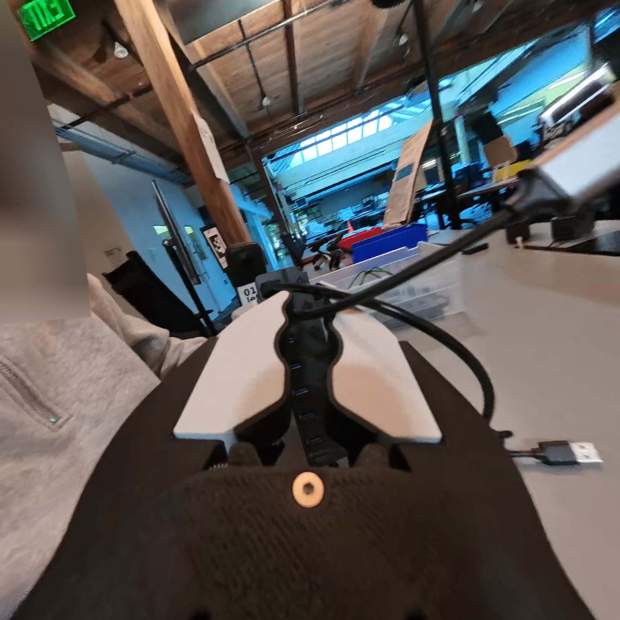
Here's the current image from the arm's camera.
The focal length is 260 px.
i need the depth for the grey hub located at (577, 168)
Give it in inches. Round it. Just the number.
3
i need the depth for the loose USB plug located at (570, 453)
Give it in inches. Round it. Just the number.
7
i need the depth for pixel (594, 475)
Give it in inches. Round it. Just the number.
7
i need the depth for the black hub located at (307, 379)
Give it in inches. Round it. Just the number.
8
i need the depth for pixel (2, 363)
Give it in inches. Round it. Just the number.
9
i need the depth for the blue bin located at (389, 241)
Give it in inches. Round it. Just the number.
39
